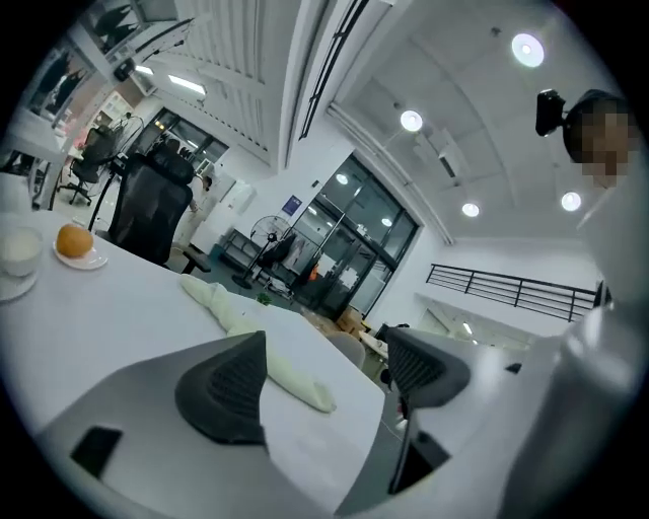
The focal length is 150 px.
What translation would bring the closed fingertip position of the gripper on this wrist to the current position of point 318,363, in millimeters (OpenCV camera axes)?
(-27, 327, 385)

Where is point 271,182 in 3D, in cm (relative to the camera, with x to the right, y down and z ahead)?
(-121.1, -175.0, 319.4)

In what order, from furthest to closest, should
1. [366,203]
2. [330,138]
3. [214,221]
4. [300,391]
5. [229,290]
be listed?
[366,203], [330,138], [214,221], [229,290], [300,391]

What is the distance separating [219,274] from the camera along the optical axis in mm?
2296

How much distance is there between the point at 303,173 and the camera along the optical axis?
342.1 cm

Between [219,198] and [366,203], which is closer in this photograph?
[219,198]

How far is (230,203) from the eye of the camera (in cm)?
270.6

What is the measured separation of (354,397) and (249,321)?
43.0cm

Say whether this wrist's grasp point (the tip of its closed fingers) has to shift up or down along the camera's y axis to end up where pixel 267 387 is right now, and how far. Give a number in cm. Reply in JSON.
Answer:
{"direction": "down", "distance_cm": 23.1}

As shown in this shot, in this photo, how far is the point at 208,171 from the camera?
7.943 feet

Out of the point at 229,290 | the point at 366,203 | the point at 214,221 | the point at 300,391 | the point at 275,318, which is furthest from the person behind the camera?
the point at 366,203

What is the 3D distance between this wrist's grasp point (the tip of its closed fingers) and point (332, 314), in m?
4.424

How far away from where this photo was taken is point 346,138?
3688 millimetres

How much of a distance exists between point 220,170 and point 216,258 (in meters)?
1.809

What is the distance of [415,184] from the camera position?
389.7 centimetres

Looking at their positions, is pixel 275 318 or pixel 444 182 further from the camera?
pixel 444 182

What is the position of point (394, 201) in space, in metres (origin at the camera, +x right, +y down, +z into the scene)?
(2.362, -1.943, 4.674)

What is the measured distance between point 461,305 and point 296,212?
5104 mm

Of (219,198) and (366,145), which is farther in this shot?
(366,145)

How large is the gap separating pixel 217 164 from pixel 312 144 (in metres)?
2.346

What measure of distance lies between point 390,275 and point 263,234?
13.279 feet

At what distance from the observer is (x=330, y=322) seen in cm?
397.4

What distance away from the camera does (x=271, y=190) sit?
3209mm

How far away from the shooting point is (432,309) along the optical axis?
5.011 meters

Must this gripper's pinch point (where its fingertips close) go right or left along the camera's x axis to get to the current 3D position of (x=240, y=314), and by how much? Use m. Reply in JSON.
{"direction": "left", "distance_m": 0.290}

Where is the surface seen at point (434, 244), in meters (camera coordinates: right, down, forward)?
(4.030, -0.528, 4.886)

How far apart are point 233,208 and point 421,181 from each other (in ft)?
17.163
